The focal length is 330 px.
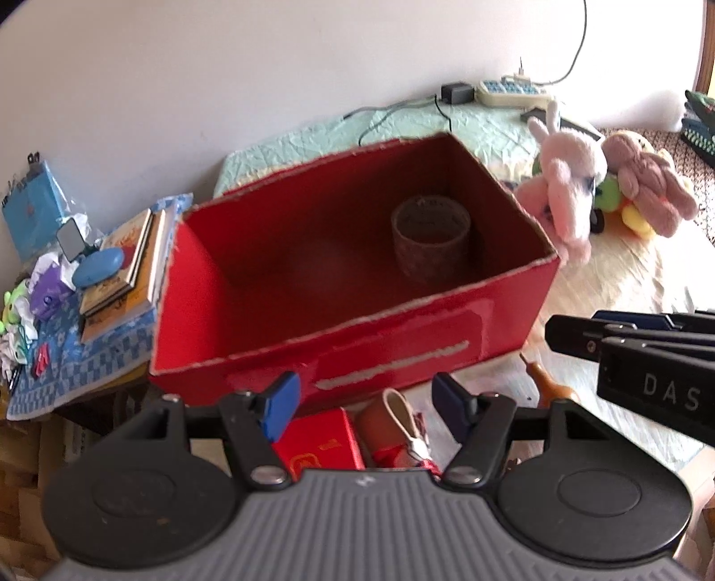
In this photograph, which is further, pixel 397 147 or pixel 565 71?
pixel 565 71

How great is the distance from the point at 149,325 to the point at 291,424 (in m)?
0.310

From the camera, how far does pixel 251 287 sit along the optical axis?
398 mm

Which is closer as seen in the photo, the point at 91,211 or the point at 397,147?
the point at 397,147

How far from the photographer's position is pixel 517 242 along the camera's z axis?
0.245 metres

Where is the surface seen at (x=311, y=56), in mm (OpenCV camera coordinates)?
(-113, -476, 530)

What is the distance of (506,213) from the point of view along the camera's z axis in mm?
248

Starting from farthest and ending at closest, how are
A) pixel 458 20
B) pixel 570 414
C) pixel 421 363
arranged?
pixel 458 20 → pixel 421 363 → pixel 570 414

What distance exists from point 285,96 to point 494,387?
25.58 inches

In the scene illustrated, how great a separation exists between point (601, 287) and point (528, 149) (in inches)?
11.63

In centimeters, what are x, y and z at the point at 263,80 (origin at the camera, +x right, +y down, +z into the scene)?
(-21.1, -43.6, 54.5)

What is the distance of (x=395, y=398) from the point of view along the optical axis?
261mm

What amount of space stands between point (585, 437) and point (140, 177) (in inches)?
34.07

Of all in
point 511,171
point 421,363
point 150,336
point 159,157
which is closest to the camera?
point 421,363

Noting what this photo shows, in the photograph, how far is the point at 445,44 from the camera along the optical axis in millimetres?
550

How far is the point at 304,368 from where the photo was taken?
0.212 metres

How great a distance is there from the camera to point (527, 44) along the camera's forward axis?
556mm

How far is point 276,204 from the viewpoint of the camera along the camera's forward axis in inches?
12.82

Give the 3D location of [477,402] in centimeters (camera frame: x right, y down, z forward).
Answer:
(3.5, 3.4, 10.0)

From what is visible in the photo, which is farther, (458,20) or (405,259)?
(458,20)

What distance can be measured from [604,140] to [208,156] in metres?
0.748

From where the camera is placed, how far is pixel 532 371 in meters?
0.262

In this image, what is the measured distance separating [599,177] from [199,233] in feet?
1.417
